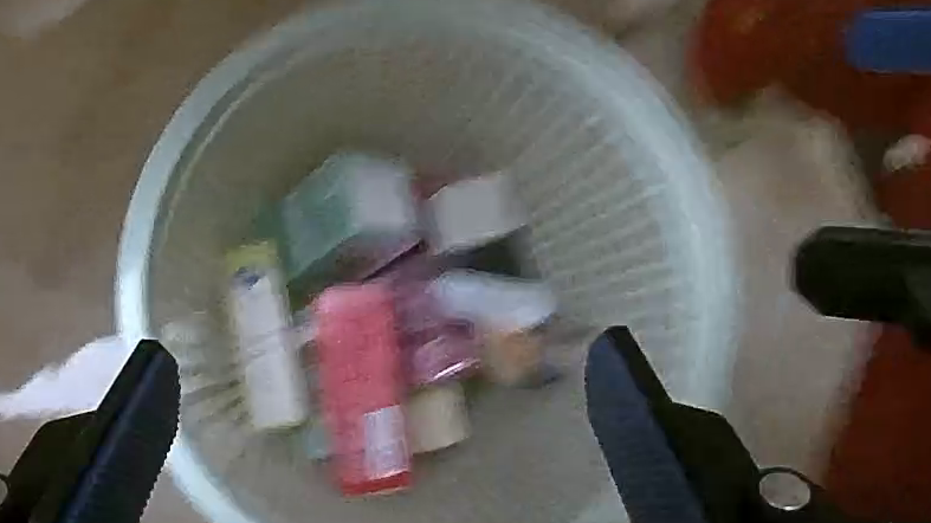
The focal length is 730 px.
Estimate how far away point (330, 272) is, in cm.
38.0
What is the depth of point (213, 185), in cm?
30.4
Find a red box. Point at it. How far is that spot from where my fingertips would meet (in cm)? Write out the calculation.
Where the fingertips would meet: at (379, 361), depth ≈ 13.1 cm
Red box: at (357, 342), depth ≈ 33.4 cm
Ahead = object depth − fingertip depth = 33.4 − 13.1 = 20.3 cm
Right of the fingertips ≈ -1.0 cm
Down from the fingertips ≈ 4.5 cm
Total distance = √(ahead² + right² + down²) = √(20.3² + (-1.0)² + 4.5²) = 20.8 cm
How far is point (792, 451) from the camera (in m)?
0.528
